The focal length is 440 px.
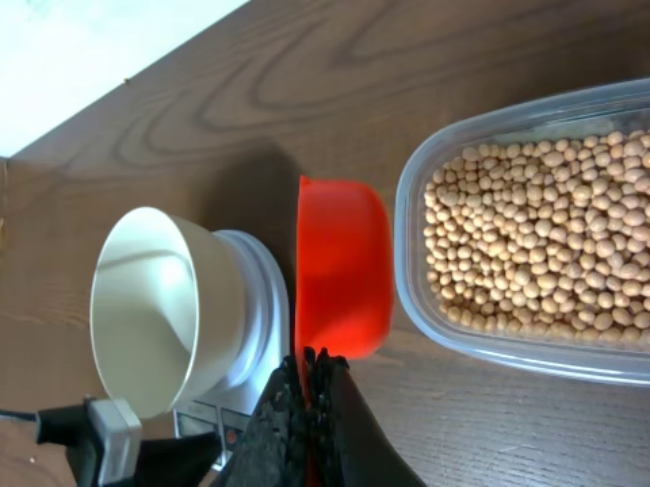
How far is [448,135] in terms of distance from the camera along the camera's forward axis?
226 millimetres

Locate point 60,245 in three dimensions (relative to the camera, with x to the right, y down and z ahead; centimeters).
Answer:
(-44.2, 0.3, 70.4)

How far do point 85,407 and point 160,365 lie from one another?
10.2cm

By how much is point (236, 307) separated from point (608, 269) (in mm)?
237

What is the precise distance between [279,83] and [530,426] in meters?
0.337

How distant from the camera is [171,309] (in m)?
0.422

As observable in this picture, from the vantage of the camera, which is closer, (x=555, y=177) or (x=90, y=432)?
(x=555, y=177)

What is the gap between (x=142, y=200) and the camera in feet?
1.797

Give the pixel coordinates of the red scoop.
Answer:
(344,264)

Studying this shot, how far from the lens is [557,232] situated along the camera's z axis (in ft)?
0.684

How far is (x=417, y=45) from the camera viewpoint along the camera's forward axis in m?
0.323

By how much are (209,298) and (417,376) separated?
6.04 inches

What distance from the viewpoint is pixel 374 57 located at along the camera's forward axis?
0.346 metres

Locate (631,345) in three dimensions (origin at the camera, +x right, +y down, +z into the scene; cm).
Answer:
(12.7, 4.2, 18.9)

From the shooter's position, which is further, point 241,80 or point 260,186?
point 241,80

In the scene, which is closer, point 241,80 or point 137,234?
point 137,234

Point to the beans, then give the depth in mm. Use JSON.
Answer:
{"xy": [573, 225], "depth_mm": 205}

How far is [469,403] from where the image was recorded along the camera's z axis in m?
0.282

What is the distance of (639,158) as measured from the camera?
0.195 m
